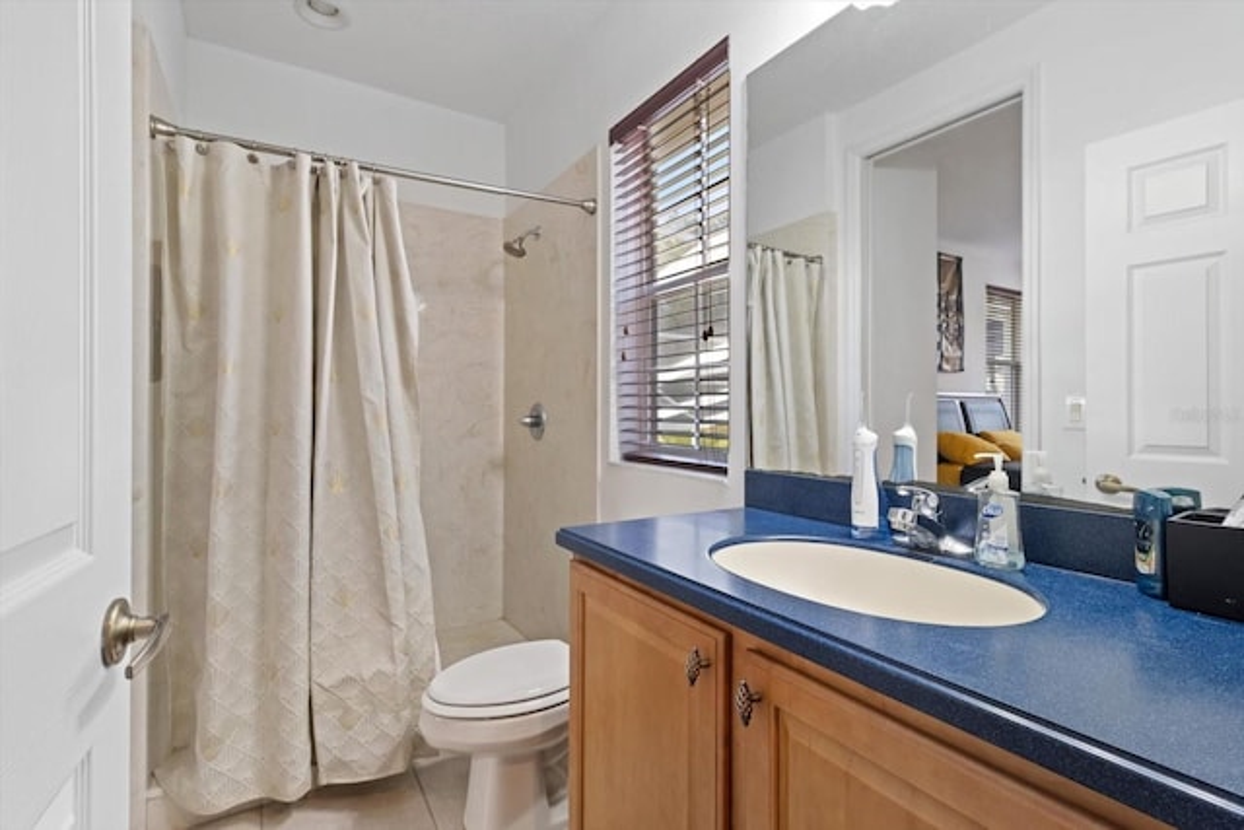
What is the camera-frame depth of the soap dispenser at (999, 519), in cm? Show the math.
Edge pixels: (999, 453), (999, 569)
Real span across the line of sight ≈ 18.2 cm
Apparent span = 569 - 453 = 116 px
Focal length ≈ 610 px
Depth = focal length * real span / apparent span = 610 * 18.2 / 116 = 95.7 cm
